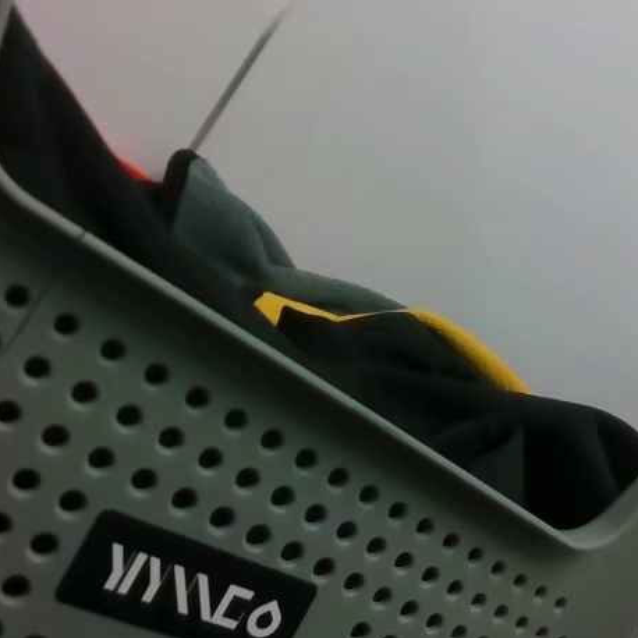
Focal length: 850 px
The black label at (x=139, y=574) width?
I'd put it at 2.0 centimeters.
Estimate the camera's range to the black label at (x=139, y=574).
I'd estimate 17.5 centimeters.
